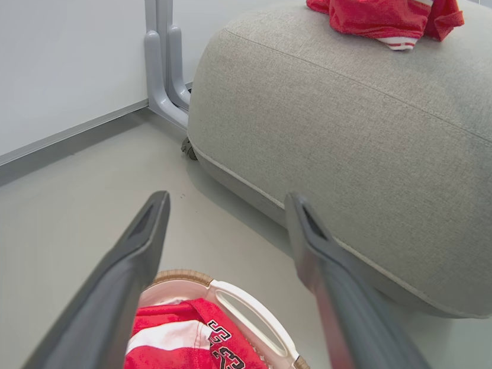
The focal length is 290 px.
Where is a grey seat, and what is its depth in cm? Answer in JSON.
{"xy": [430, 140], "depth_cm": 32.4}
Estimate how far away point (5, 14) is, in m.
0.449
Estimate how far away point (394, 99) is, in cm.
34.1
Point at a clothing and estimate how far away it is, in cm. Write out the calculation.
Pixel: (391, 12)
Edge pixels: (329, 15), (462, 15)
Apparent size = 462 − 329 = 133 px
True size ≈ 16.1 cm
Distance from the camera = focal length × true size / apparent size = 290 × 16.1 / 133 = 35.1 cm
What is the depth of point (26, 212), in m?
0.577
